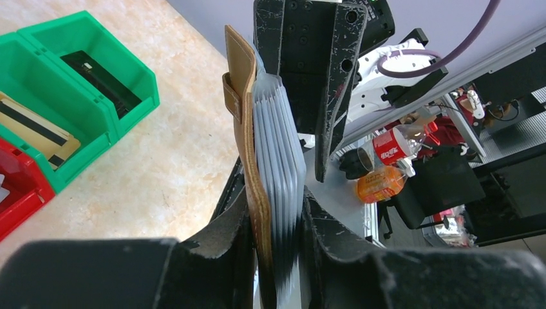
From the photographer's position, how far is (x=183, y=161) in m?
0.557

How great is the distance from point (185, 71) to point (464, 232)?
419.3 cm

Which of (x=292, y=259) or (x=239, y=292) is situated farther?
(x=292, y=259)

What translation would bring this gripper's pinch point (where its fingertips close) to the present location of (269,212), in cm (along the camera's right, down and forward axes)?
(-0.3, 0.1, -5.0)

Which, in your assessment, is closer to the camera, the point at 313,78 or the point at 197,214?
the point at 313,78

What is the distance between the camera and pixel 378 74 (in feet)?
1.371

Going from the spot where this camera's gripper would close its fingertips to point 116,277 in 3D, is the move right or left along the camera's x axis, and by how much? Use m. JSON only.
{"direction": "left", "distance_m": 0.018}

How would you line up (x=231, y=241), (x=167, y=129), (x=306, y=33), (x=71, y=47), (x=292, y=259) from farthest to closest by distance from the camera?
(x=167, y=129), (x=71, y=47), (x=306, y=33), (x=292, y=259), (x=231, y=241)

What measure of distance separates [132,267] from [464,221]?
474.8cm

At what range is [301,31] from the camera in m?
0.203

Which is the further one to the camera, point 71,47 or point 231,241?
point 71,47

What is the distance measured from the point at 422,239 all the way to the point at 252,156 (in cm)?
409.1

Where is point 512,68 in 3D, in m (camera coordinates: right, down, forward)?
(0.713, -0.261, 0.835)

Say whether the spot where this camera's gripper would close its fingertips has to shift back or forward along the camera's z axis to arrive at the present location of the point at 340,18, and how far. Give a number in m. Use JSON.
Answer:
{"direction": "forward", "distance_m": 0.039}

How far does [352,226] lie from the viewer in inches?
35.53

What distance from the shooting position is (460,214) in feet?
12.385

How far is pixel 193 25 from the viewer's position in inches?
31.02

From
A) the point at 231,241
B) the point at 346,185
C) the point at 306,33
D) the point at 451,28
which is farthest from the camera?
the point at 346,185

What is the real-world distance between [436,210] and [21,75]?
9.793 ft

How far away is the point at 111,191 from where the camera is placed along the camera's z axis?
43.6cm

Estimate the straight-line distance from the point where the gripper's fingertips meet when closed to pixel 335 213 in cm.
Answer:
75.8

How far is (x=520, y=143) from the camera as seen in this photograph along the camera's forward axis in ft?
13.103

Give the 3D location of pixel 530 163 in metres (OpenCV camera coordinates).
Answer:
(3.568, 0.132, 3.880)

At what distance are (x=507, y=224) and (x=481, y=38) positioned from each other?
4305mm

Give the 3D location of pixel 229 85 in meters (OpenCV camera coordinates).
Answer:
(-0.022, -0.031, 0.126)

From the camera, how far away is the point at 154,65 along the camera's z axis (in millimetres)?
607

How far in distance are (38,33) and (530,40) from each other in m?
1.019
